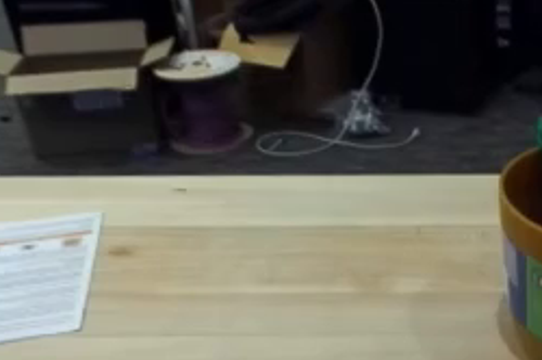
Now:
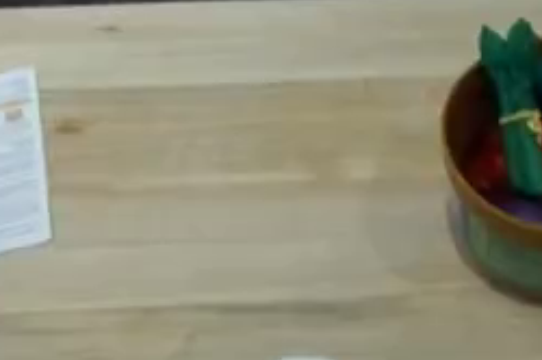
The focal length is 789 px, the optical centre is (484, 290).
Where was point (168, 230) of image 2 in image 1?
[202, 327]
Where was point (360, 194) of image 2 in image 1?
[407, 303]
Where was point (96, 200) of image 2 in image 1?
[134, 303]
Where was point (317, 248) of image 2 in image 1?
[358, 342]
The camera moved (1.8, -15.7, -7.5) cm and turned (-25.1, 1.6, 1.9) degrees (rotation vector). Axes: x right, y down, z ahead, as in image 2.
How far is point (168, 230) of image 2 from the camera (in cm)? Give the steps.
In image 1: (202, 327)
Lens distortion: small
Without the rotation = (202, 327) rotated by (25.1, -1.6, -1.9) degrees = (149, -26)
Parallax in y = -26 − 230 = -256 px
Pixels from centre = -26 − 290 = -316 px
Depth = (focal length × move down − pixels from centre × move ahead) ÷ parallax = (789 × (-15.7) − (-316) × (-7.5)) ÷ (-256) = (-12387.3 − 2370) ÷ (-256) = -14757.3 ÷ (-256) = 57.6 cm
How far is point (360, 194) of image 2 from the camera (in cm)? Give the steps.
In image 1: (407, 303)
Lens distortion: small
Without the rotation = (407, 303) rotated by (25.1, -1.6, -1.9) degrees = (370, -61)
Parallax in y = -61 − 194 = -255 px
Pixels from centre = -61 − 290 = -351 px
Depth = (focal length × move down − pixels from centre × move ahead) ÷ parallax = (789 × (-15.7) − (-351) × (-7.5)) ÷ (-255) = (-12387.3 − 2632.5) ÷ (-255) = -15019.8 ÷ (-255) = 58.9 cm
